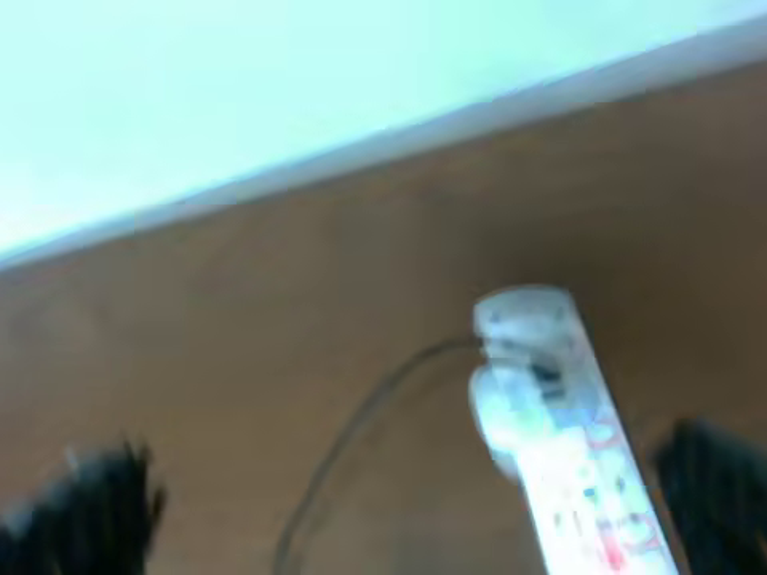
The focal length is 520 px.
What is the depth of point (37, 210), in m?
0.530
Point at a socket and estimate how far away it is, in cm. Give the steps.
Position in the image: (574, 463)
Endpoints: (499, 466), (619, 421)
Size in pixels = √((619 - 499)² + (466 - 421)²) = 128 px
Actual size ≈ 8.0 cm
Distance from the camera = focal length · actual size / size in pixels = 520 · 8.0 / 128 = 32.5 cm
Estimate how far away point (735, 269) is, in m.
0.353
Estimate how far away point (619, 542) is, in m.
0.277
